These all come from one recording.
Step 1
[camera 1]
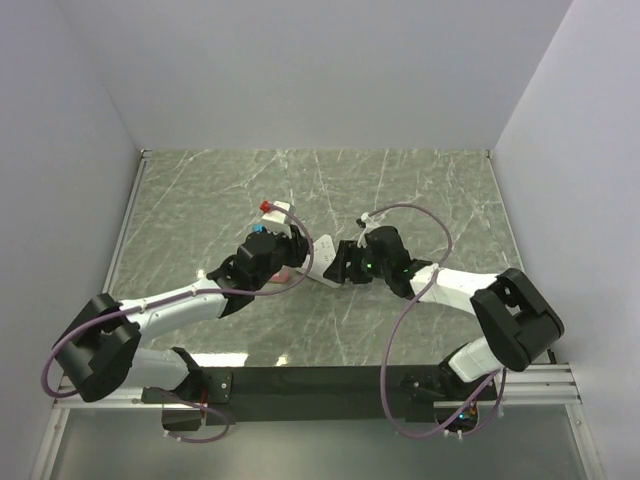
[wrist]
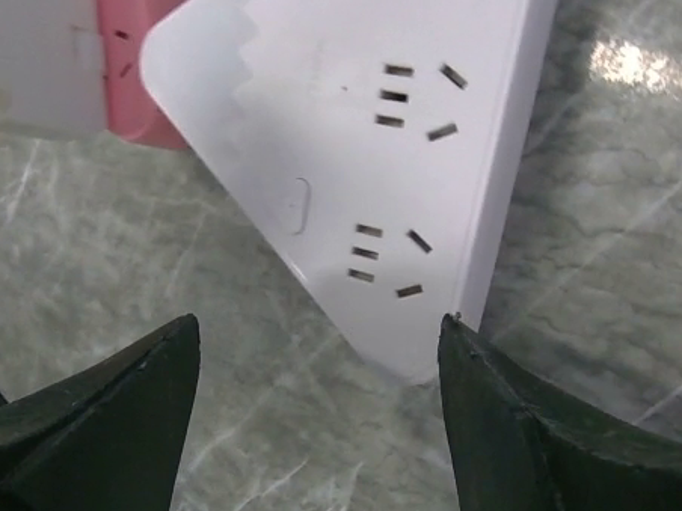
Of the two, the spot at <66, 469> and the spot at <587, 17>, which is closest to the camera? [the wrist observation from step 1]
Of the spot at <66, 469> and the spot at <587, 17>, the shallower in depth is the spot at <66, 469>.
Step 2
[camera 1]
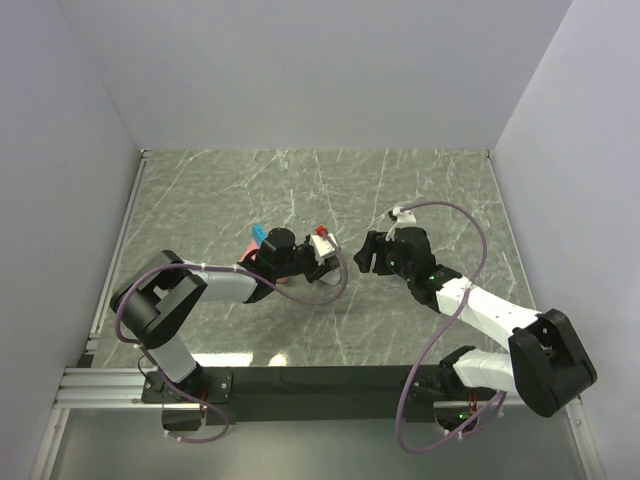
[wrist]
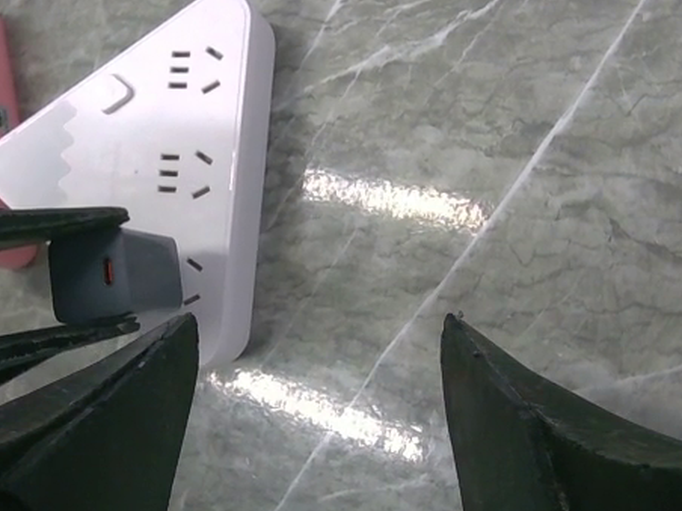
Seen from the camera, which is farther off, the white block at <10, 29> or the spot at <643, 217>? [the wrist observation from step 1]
Of the pair the white block at <10, 29> and the spot at <643, 217>, the one farther out is the white block at <10, 29>.
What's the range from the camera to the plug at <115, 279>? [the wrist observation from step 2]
The distance from the camera to the plug at <115, 279> is 182mm.
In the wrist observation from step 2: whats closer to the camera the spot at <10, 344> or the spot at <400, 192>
Measured from the camera, the closer of the spot at <10, 344> and the spot at <400, 192> is the spot at <10, 344>.
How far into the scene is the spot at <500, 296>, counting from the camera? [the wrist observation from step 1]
The spot at <500, 296> appears at a camera distance of 175mm.
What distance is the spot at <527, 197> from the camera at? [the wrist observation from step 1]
The picture puts the spot at <527, 197> at a depth of 168mm.
